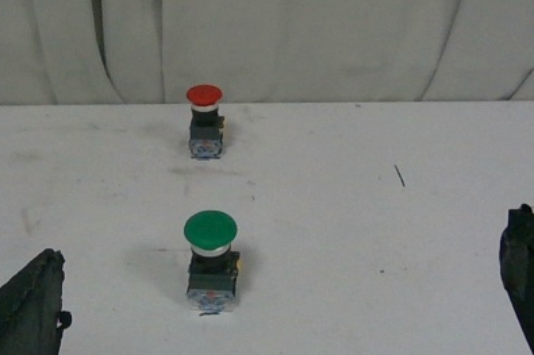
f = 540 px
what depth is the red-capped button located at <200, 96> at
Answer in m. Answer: 0.57
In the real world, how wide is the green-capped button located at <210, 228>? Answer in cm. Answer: 4
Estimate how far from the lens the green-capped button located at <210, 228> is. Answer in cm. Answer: 39
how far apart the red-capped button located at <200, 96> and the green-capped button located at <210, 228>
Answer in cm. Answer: 21
